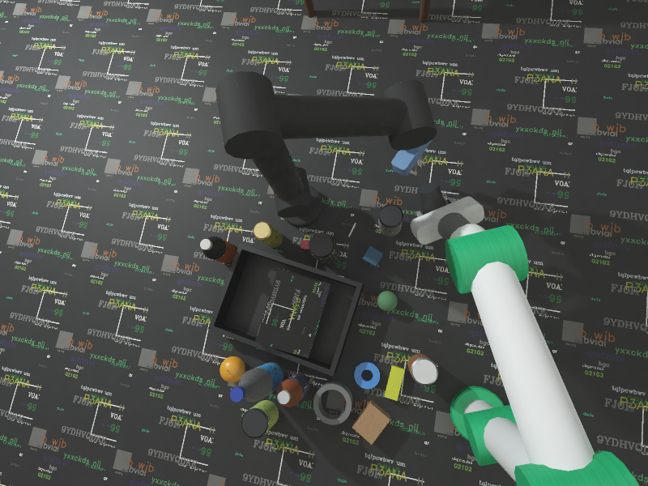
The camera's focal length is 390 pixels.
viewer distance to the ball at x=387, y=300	1071 millimeters
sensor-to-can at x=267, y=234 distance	1076 millimeters
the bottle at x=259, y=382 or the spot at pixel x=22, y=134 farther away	the spot at pixel x=22, y=134
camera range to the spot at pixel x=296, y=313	1062 millimeters
